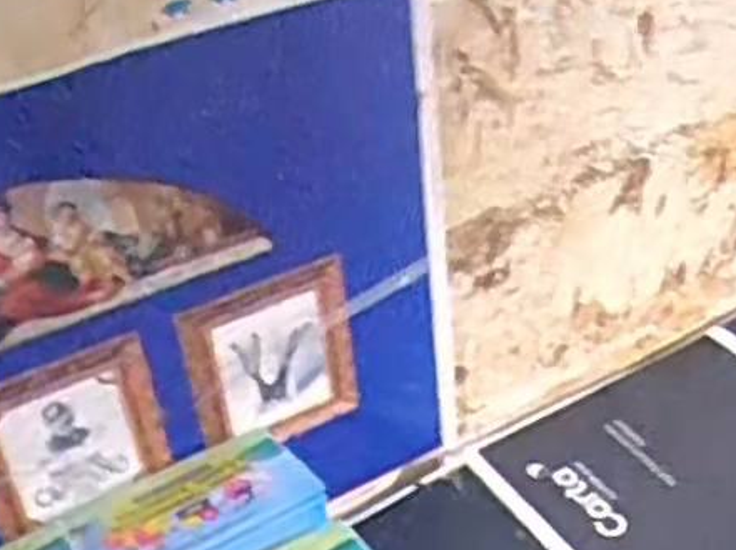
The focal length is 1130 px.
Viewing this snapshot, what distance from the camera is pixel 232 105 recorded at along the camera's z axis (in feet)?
2.374

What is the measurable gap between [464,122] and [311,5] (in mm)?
160

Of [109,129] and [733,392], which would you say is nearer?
[109,129]

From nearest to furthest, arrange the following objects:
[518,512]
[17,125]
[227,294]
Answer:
[17,125] → [227,294] → [518,512]

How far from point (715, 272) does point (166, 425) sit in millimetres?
556

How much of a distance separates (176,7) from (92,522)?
0.345 m

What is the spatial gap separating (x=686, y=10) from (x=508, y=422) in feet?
1.246

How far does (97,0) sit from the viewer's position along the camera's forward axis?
64.8 centimetres

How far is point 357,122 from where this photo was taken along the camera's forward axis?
768mm

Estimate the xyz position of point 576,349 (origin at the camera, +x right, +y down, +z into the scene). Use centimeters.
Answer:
(18.6, 6.6, 99.7)

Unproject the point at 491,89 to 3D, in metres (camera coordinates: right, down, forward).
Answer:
(0.089, -0.134, 0.811)

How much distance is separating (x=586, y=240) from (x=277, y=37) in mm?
355

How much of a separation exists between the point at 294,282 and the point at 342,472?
199 mm

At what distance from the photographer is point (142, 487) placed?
0.804 m

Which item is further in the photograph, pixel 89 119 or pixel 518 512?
pixel 518 512

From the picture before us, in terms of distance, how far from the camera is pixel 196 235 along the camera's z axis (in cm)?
74.7

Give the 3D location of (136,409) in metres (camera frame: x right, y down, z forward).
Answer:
(-0.159, 0.093, 0.793)

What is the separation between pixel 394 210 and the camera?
0.819 metres

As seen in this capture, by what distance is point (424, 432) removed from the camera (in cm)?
95.1

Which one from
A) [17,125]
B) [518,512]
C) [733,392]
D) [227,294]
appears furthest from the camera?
[733,392]

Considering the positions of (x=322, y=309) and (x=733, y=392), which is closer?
(x=322, y=309)

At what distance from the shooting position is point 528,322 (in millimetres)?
956

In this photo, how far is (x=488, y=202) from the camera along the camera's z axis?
0.864 m
